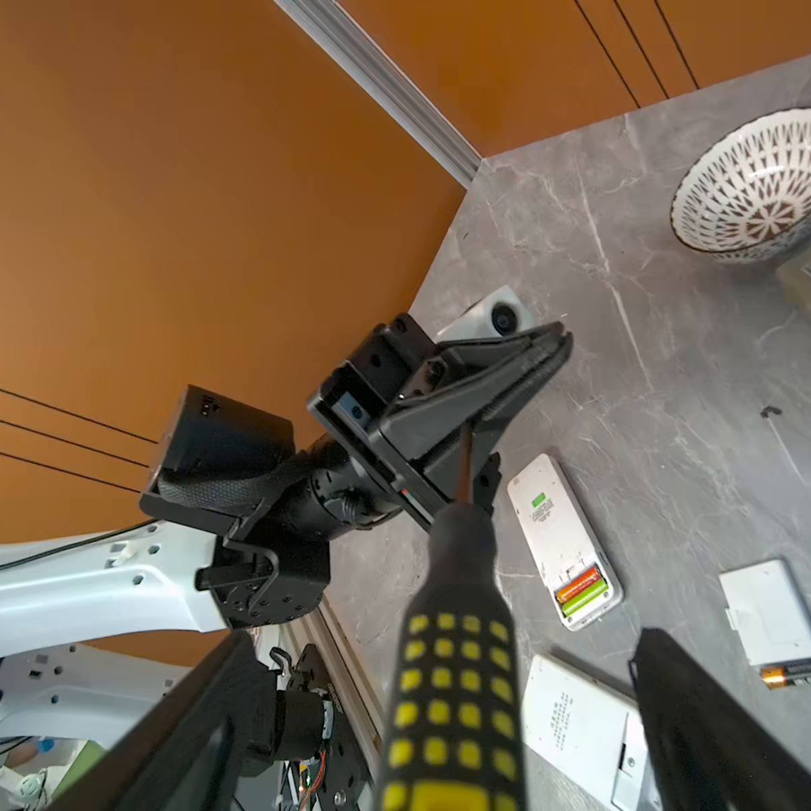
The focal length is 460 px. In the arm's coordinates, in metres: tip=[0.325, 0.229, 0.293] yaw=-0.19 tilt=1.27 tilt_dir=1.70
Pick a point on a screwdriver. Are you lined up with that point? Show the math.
Screwdriver: pixel (456, 668)
Spot straight below the gripper: (439, 652)
Gap right in the image ≈ 0.014 m
Gap up in the image ≈ -0.005 m
Image right, in the arm's axes = (cos(yaw), sin(yaw)) = (cos(-0.19), sin(-0.19)) = (0.982, -0.189)
Image up, in the arm's axes = (-sin(yaw), cos(yaw)) = (0.189, 0.982)
Move = gap right × image right + gap up × image up = 0.014 × (0.982, -0.189) + (-0.005) × (0.189, 0.982) = (0.013, -0.008) m
Goal = tip + move = (0.325, 0.229) + (0.013, -0.008) = (0.338, 0.221) m
Length of the move = √(0.013² + (-0.008)²) = 0.015 m
Lined up (within 0.02 m)? 0.015 < 0.02, so yes
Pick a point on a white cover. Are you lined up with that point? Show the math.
White cover: pixel (768, 610)
Spot straight below the gripper: (439, 652)
Gap right in the image ≈ 0.006 m
Gap up in the image ≈ 0.053 m
Image right, in the arm's axes = (cos(yaw), sin(yaw)) = (cos(-0.19), sin(-0.19)) = (0.982, -0.189)
Image up, in the arm's axes = (-sin(yaw), cos(yaw)) = (0.189, 0.982)
Move = gap right × image right + gap up × image up = 0.006 × (0.982, -0.189) + 0.053 × (0.189, 0.982) = (0.016, 0.051) m
Goal = tip + move = (0.325, 0.229) + (0.016, 0.051) = (0.341, 0.280) m
Length of the move = √(0.016² + 0.051²) = 0.053 m
Lined up (within 0.02 m)? 0.053 ≥ 0.02, so no
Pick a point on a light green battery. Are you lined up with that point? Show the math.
Light green battery: pixel (586, 599)
Spot straight below the gripper: (439, 652)
Gap right in the image ≈ -0.111 m (measured in the arm's xy plane; from this camera angle, the point appears right of the landing spot)
Gap up in the image ≈ 0.081 m
Image right, in the arm's axes = (cos(yaw), sin(yaw)) = (cos(-0.19), sin(-0.19)) = (0.982, -0.189)
Image up, in the arm's axes = (-sin(yaw), cos(yaw)) = (0.189, 0.982)
Move = gap right × image right + gap up × image up = -0.111 × (0.982, -0.189) + 0.081 × (0.189, 0.982) = (-0.094, 0.101) m
Goal = tip + move = (0.325, 0.229) + (-0.094, 0.101) = (0.231, 0.330) m
Length of the move = √((-0.094)² + 0.101²) = 0.138 m
Lined up (within 0.02 m)? 0.138 ≥ 0.02, so no
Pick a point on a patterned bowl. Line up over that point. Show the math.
Patterned bowl: pixel (716, 203)
Spot straight below the gripper: (439, 652)
Gap right in the image ≈ 0.092 m
Gap up in the image ≈ 0.337 m
Image right, in the arm's axes = (cos(yaw), sin(yaw)) = (cos(-0.19), sin(-0.19)) = (0.982, -0.189)
Image up, in the arm's axes = (-sin(yaw), cos(yaw)) = (0.189, 0.982)
Move = gap right × image right + gap up × image up = 0.092 × (0.982, -0.189) + 0.337 × (0.189, 0.982) = (0.154, 0.314) m
Goal = tip + move = (0.325, 0.229) + (0.154, 0.314) = (0.479, 0.543) m
Length of the move = √(0.154² + 0.314²) = 0.350 m
Lined up before moving (within 0.02 m)? 0.350 ≥ 0.02, so no
